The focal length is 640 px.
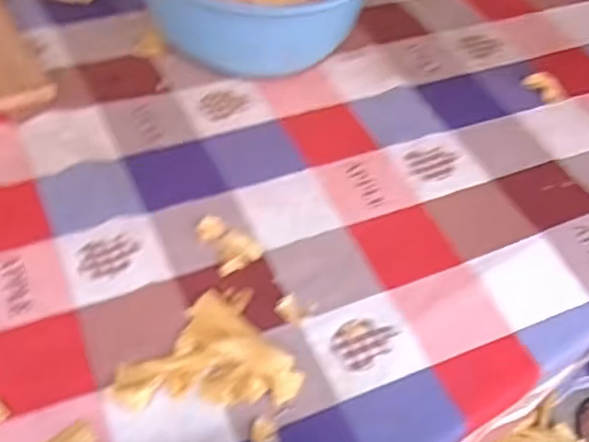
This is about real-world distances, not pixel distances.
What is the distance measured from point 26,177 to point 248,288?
0.756 ft

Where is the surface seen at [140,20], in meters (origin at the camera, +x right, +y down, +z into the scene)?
(-0.166, -0.212, 0.725)

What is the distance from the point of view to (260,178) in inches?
23.29

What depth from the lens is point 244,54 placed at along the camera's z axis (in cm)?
64.1

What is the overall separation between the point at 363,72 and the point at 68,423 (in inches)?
18.57

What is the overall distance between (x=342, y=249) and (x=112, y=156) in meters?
0.228

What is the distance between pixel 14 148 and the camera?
0.596m

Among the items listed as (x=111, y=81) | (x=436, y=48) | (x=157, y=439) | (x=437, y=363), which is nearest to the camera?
(x=157, y=439)

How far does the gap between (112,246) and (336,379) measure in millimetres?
216

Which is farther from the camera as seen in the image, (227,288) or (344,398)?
(227,288)

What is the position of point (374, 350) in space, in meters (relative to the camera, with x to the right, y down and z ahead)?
(0.061, 0.099, 0.473)

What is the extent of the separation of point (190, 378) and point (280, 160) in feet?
0.802

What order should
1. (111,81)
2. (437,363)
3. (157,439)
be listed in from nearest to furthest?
1. (157,439)
2. (437,363)
3. (111,81)

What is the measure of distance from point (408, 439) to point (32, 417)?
257 mm

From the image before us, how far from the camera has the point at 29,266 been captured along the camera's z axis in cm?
51.1

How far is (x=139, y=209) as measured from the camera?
0.557m

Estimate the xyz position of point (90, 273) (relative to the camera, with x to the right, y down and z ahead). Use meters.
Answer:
(-0.162, 0.044, 0.507)

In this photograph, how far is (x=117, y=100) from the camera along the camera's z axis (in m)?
0.655

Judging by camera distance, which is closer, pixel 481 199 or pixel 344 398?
pixel 344 398

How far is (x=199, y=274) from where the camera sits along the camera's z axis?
0.512 metres

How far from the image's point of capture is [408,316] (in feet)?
1.619

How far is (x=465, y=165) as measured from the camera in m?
0.623

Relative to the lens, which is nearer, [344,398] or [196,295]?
[344,398]
